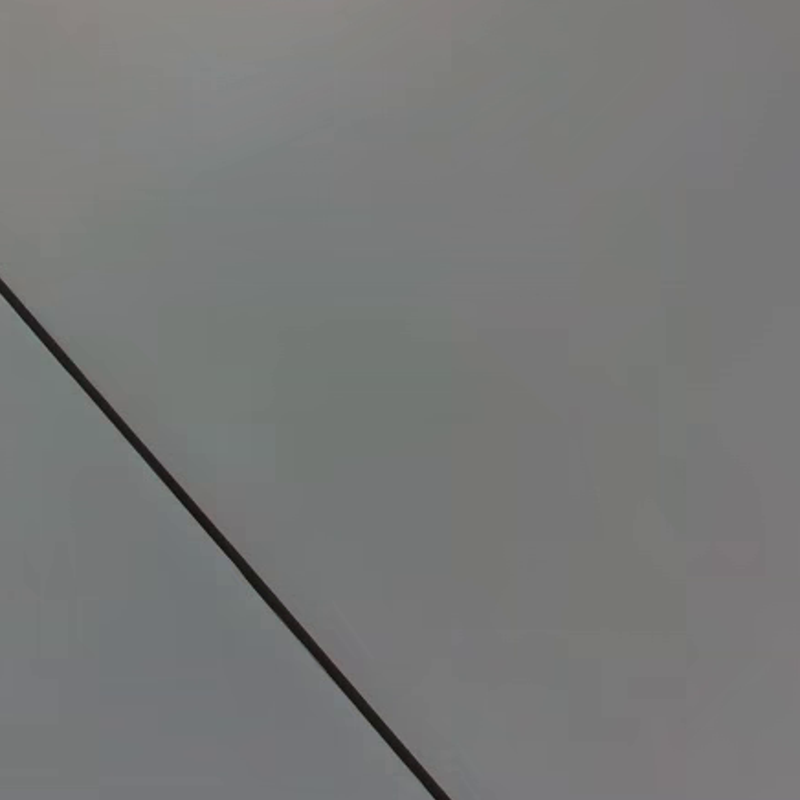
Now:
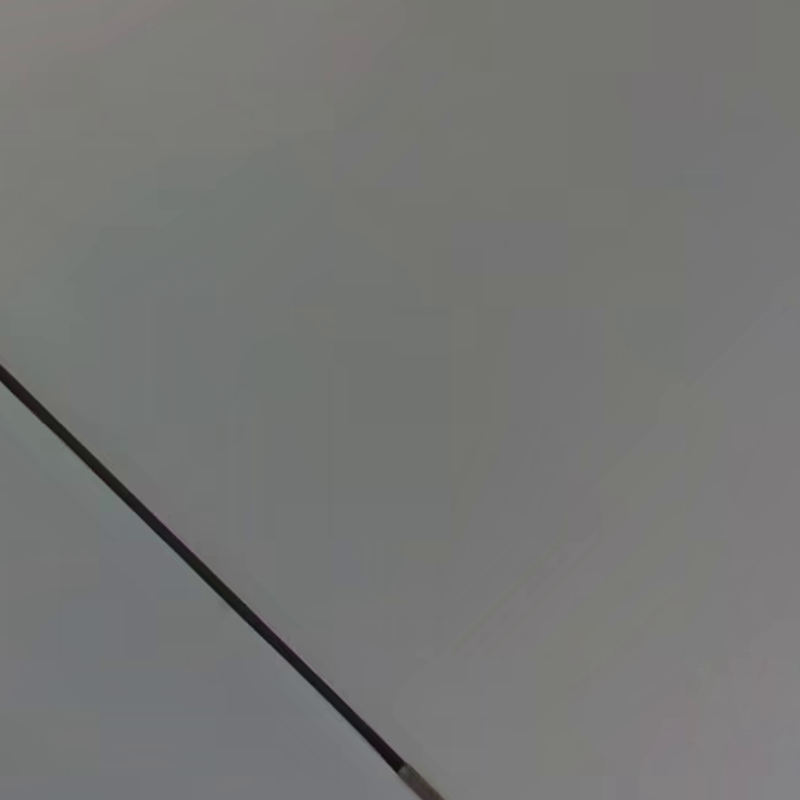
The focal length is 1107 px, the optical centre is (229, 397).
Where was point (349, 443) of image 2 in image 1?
[599, 674]
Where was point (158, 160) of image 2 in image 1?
[410, 371]
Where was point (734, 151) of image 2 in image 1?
out of view
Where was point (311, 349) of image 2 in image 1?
[559, 571]
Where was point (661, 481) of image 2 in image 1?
out of view
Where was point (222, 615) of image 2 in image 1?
out of view
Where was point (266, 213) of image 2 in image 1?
[517, 429]
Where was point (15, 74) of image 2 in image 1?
[277, 285]
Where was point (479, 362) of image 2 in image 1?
[742, 599]
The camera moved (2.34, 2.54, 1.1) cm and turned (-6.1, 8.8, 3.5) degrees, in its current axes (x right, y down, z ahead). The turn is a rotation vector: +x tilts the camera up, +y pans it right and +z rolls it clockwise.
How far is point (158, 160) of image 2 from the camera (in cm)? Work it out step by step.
In image 1: (410, 371)
Lens distortion: small
Corrected for the turn = (410, 371) rotated by (6.1, -8.8, -3.5) degrees = (234, 247)
Parallax in y = 247 - 160 = 87 px
Pixels from centre = 247 - 397 = -150 px
Depth = (focal length * move down - pixels from centre * move ahead) / parallax = (1107 * 2.54 - (-150) * 1.1) / 87 = (2811.78 - (-165)) / 87 = 2976.78 / 87 = 34.2 cm
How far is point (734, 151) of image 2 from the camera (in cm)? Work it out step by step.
In image 1: out of view, so can't triangulate
Depth ≈ 35.1 cm
